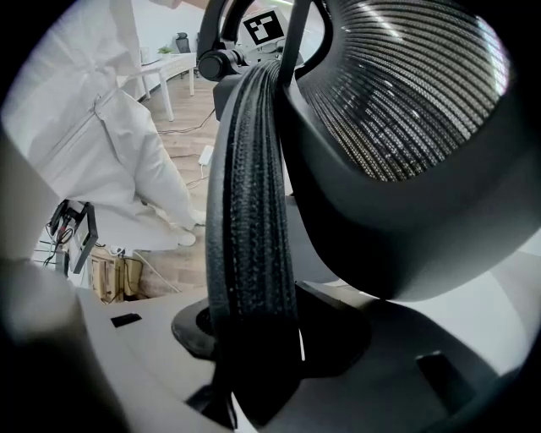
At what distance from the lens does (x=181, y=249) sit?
77.2 cm

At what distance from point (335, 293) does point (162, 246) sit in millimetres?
1038

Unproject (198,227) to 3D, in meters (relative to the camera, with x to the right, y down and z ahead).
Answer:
(-0.541, 0.087, 0.865)

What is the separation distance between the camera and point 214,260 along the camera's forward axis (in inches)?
2.62

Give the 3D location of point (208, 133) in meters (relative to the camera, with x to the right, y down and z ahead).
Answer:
(-0.695, -0.904, 1.179)

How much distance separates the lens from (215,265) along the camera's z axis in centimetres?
6.6

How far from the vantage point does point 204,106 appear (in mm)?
1326

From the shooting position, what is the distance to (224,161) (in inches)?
3.08

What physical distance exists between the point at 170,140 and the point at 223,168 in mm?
1574

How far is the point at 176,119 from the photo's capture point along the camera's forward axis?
112.5 centimetres

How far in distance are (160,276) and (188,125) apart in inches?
60.83

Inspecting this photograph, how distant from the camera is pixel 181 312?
64 millimetres

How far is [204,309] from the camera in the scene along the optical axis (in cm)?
7.5

